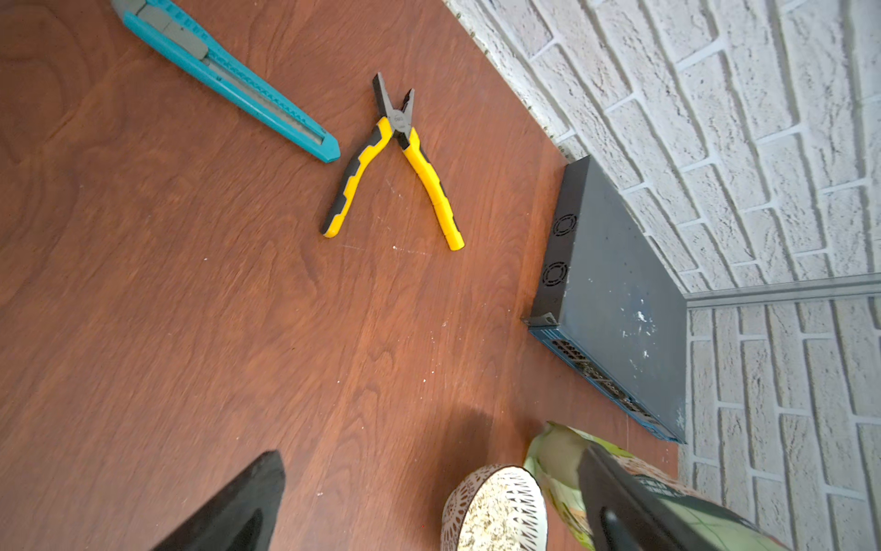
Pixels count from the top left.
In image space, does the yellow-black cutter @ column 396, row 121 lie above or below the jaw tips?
The yellow-black cutter @ column 396, row 121 appears above the jaw tips in the image.
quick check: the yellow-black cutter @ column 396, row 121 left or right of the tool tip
From what I can see, left.
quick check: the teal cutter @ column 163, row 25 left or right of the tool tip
From what I can see, left.
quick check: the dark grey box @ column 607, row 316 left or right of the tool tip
From what I can see, right.
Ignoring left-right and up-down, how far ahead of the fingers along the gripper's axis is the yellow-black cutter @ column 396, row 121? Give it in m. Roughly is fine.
That'd be 0.27m.
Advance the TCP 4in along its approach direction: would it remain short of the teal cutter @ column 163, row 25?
Yes.
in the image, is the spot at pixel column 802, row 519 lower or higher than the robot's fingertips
The spot at pixel column 802, row 519 is lower in the image.
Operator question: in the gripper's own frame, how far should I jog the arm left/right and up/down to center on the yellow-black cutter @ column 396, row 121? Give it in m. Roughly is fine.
It's 0.04m left and 0.08m up in the gripper's frame.
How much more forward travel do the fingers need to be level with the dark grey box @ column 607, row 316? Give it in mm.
About 315mm, forward only.
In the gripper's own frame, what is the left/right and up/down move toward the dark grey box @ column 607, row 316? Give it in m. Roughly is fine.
The alignment correction needed for the dark grey box @ column 607, row 316 in gripper coordinates is 0.25m right and 0.15m down.
